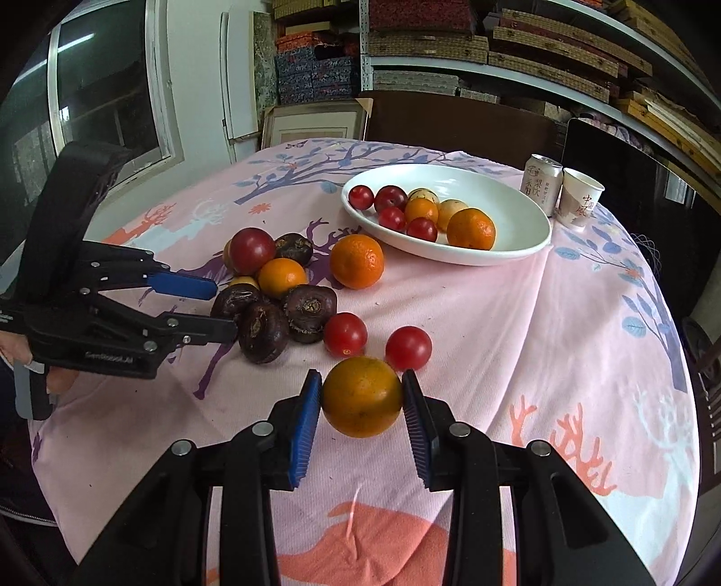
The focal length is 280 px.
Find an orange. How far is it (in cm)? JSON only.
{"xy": [361, 399], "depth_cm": 10.4}
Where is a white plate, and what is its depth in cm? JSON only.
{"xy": [522, 222], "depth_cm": 30.0}
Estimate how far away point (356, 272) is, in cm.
21.4
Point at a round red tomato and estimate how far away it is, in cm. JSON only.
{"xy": [361, 198], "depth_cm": 28.9}
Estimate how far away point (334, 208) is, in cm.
34.5
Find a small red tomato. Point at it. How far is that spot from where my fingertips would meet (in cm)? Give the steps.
Where the fingertips would meet: pixel (364, 383), depth ≈ 12.9 cm
Small red tomato: pixel (409, 346), depth ≈ 16.6 cm
Forward = object depth - fingertip depth = 16.6 - 12.9 = 3.7 cm
Right of the fingertips ≈ 2.7 cm
Down from the fingertips ≈ -1.3 cm
Total distance = √(forward² + right² + down²) = √(3.7² + 2.7² + (-1.3)²) = 4.8 cm
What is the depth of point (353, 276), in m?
0.216
